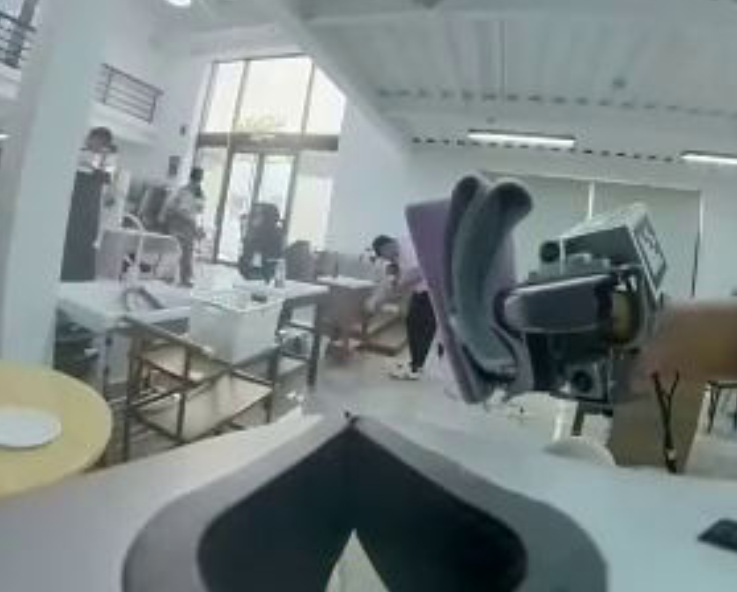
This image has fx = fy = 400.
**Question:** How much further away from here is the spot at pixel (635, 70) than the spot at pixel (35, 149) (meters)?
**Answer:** ~1.54 m

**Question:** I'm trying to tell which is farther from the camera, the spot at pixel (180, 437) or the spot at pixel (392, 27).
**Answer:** the spot at pixel (392, 27)

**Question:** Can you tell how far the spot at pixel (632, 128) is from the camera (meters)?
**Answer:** ~3.29 m

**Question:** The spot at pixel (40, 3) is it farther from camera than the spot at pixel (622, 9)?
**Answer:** yes

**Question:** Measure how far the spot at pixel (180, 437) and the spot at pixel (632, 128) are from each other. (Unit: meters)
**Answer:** ~4.32 m

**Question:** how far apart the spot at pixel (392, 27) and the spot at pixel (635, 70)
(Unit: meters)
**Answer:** ~2.01 m

